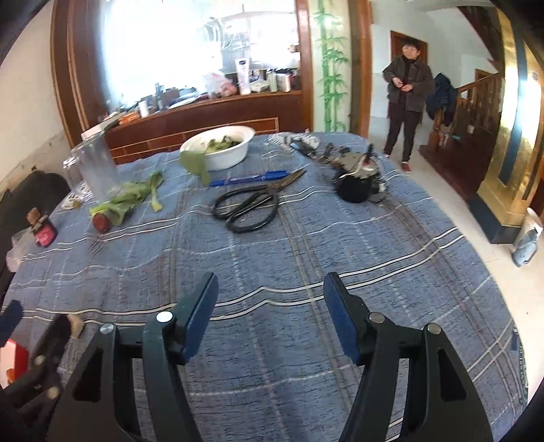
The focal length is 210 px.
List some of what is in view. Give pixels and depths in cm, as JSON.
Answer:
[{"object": "person", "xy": [406, 99], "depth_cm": 130.1}, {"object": "blue pen", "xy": [248, 179], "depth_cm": 34.0}, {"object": "red fruit", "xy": [102, 222], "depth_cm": 27.3}]

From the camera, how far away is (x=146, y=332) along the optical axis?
0.198ft

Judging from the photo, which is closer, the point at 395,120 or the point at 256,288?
the point at 256,288

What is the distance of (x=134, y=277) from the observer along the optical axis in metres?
0.208

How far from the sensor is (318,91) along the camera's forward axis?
790 millimetres

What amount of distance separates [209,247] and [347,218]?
177 mm

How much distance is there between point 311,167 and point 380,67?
4.091 meters

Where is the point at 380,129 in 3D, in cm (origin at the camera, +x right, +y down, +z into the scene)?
(178.6, -153.3, 277.3)

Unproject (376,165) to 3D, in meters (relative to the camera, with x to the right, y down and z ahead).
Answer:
(0.146, -0.081, 0.252)

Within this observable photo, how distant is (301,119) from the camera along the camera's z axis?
2.466ft

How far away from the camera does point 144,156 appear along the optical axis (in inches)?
33.17

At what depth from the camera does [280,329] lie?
0.162m

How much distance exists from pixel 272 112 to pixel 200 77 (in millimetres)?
402

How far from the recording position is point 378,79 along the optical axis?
2.776 metres

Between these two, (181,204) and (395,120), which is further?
(395,120)

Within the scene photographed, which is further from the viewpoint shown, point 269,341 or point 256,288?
point 256,288

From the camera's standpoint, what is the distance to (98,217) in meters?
0.273

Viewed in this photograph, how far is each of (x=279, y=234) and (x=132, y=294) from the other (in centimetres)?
19.0
